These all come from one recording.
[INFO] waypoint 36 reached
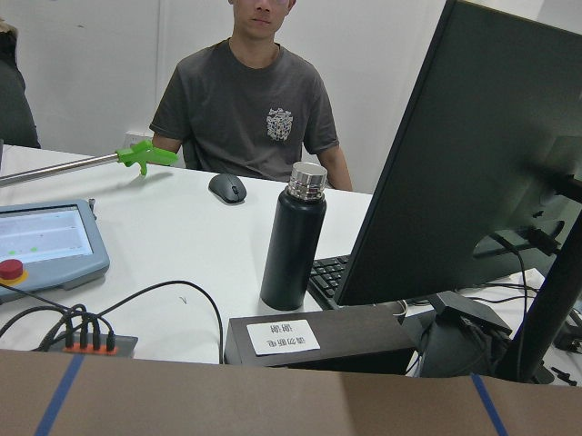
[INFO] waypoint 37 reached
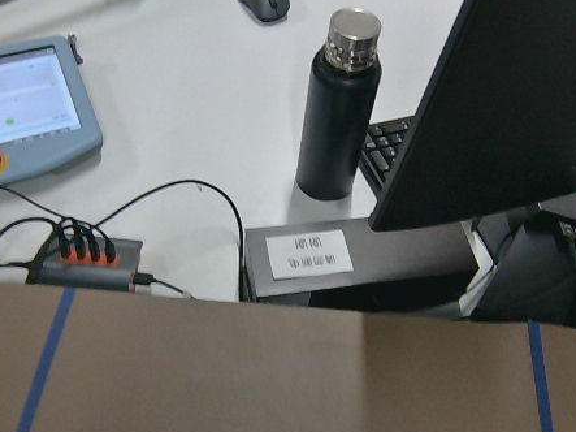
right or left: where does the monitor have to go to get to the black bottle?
left

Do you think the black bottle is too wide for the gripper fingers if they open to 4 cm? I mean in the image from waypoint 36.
Yes

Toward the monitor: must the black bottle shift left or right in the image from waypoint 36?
right

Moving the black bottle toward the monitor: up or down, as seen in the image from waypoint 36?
up

